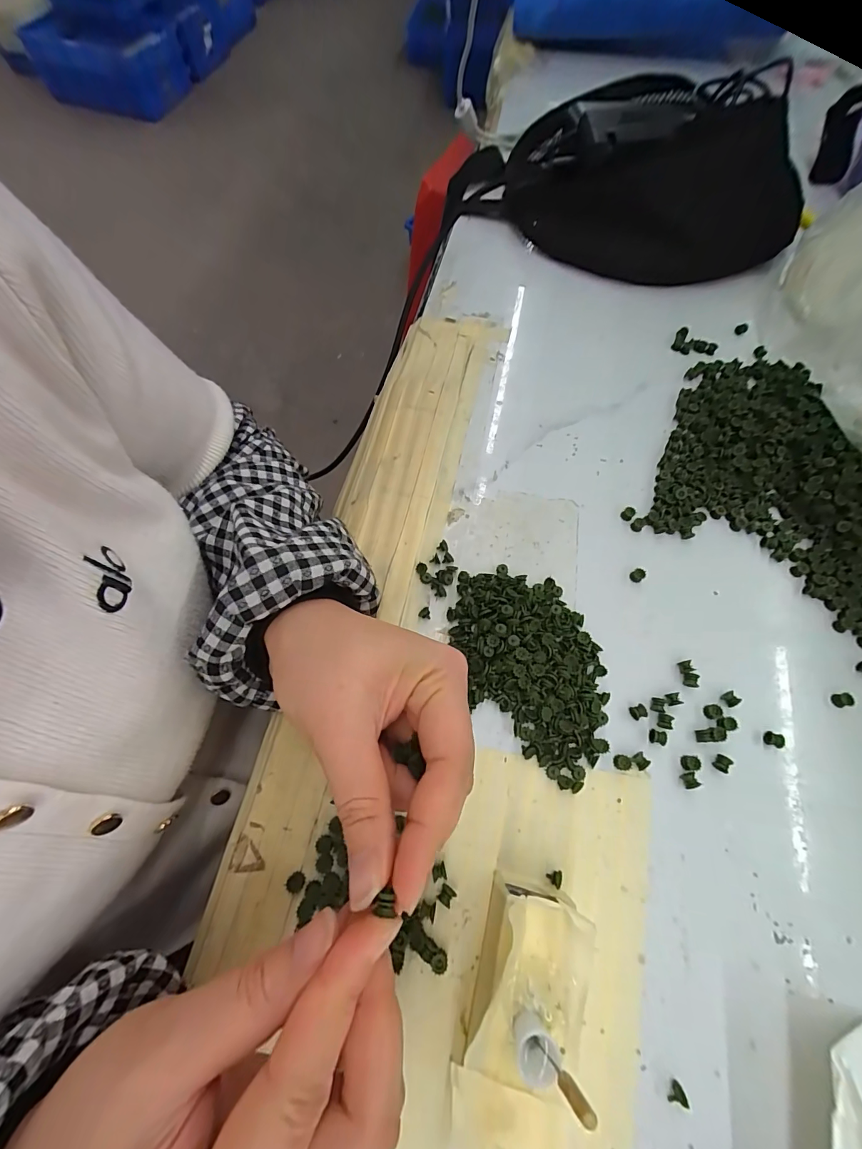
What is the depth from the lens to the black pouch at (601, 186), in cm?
37.7
